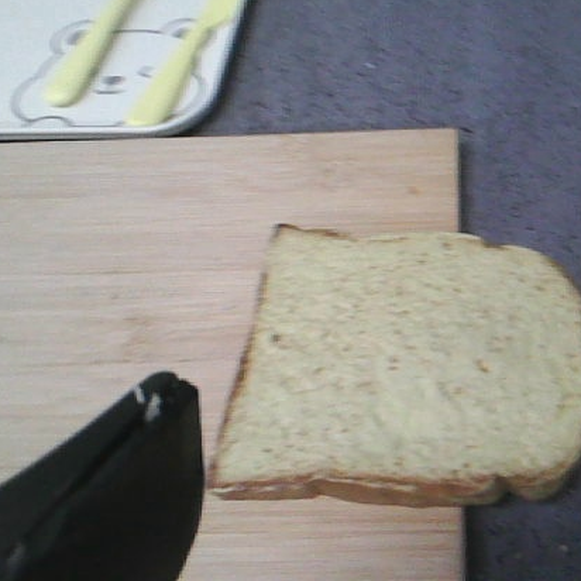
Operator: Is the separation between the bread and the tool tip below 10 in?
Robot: yes
